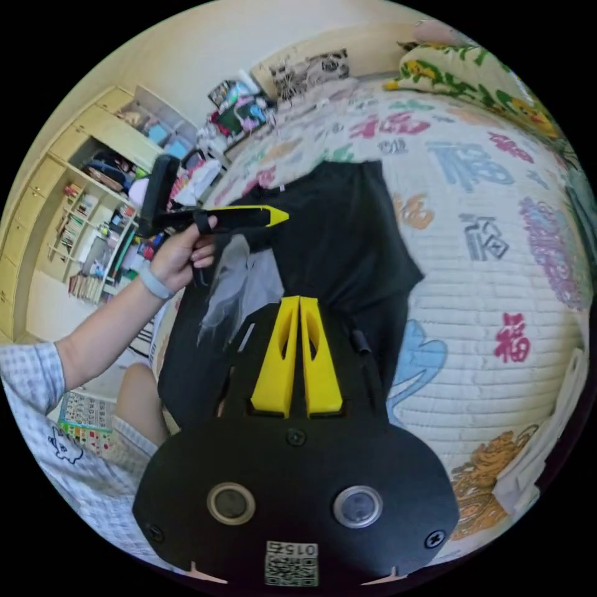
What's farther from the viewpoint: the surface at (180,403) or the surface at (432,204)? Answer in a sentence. The surface at (180,403) is further away.
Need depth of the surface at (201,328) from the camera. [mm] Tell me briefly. 390 millimeters or so.
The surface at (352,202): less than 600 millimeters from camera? Yep
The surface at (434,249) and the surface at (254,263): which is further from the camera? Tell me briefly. The surface at (254,263), by depth.
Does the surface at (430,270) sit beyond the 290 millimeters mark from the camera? Nope
